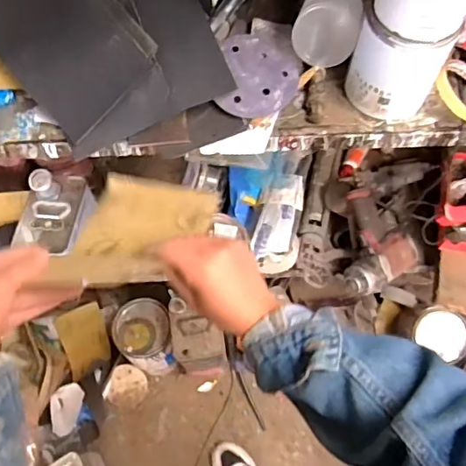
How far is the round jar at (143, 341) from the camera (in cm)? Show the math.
Opposite edges: (147, 297), (147, 374)
Actual span ≈ 21.4 cm
Span in pixels = 374 - 297 = 77 px
Focal length ≈ 500 px
Depth = focal length × actual span / span in pixels = 500 × 21.4 / 77 = 139.0 cm
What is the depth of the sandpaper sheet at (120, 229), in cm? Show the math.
Opposite edges: (41, 280), (218, 197)
Actual span ≈ 20.6 cm
Span in pixels = √((218 - 41)² + (280 - 197)²) = 195 px
Depth = focal length × actual span / span in pixels = 500 × 20.6 / 195 = 52.8 cm
